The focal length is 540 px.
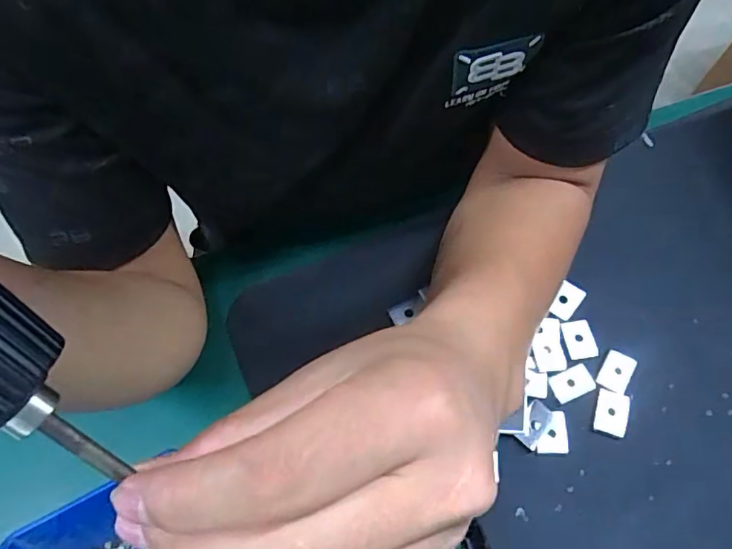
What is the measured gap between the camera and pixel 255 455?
11.8 centimetres

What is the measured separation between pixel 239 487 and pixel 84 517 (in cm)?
27.0

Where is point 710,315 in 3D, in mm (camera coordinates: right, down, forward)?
(254, 30, 396)

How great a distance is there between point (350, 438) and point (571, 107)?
0.237 meters

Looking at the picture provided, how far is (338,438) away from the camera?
12.1cm

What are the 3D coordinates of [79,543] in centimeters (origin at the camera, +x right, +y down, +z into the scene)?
(-17.5, 16.4, 32.6)

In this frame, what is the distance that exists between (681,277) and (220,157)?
350 millimetres

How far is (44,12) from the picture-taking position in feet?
0.730

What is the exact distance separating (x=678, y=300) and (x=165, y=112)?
375 millimetres

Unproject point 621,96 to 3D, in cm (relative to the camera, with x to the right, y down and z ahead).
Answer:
(13.7, -9.6, 28.7)

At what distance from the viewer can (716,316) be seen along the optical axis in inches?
15.56

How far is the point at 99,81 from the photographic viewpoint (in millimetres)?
246

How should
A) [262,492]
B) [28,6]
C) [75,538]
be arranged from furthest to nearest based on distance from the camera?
[75,538]
[28,6]
[262,492]

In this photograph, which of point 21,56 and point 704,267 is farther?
point 704,267

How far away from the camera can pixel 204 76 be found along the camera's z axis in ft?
0.836

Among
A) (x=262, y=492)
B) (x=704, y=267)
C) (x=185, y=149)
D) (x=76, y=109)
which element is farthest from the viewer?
(x=704, y=267)

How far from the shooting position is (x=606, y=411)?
1.185 ft

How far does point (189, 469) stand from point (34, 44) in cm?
20.3

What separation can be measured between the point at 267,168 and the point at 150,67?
0.086 metres

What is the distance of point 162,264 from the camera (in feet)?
1.066

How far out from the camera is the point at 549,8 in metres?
0.251

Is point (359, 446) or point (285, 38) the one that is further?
point (285, 38)

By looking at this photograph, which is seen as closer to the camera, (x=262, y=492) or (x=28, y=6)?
(x=262, y=492)
